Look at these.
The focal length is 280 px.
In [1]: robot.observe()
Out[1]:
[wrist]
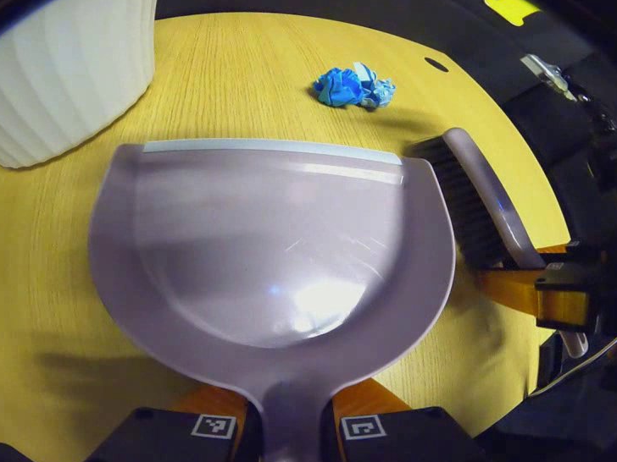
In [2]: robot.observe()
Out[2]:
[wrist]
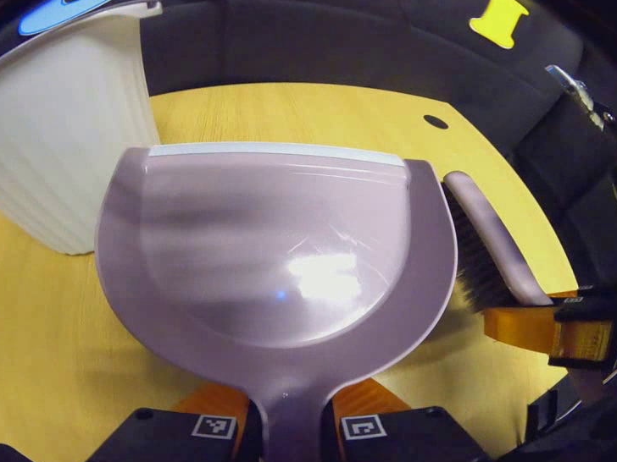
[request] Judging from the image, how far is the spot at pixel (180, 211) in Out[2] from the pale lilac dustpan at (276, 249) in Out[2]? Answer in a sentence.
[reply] It comes to 64 millimetres.
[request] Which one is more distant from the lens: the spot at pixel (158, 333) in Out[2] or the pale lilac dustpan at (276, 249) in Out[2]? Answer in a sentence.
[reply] It's the pale lilac dustpan at (276, 249) in Out[2].
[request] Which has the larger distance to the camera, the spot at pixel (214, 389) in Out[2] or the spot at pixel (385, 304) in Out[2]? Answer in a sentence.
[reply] The spot at pixel (385, 304) in Out[2] sits farther back.
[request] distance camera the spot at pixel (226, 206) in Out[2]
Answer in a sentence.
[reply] That's 157 millimetres.
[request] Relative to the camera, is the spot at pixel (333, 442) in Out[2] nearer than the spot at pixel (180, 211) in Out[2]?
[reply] yes
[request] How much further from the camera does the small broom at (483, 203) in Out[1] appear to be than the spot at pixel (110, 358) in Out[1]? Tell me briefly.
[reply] Something like 86 millimetres.
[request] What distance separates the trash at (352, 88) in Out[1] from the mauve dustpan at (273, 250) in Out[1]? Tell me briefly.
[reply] Approximately 193 millimetres.
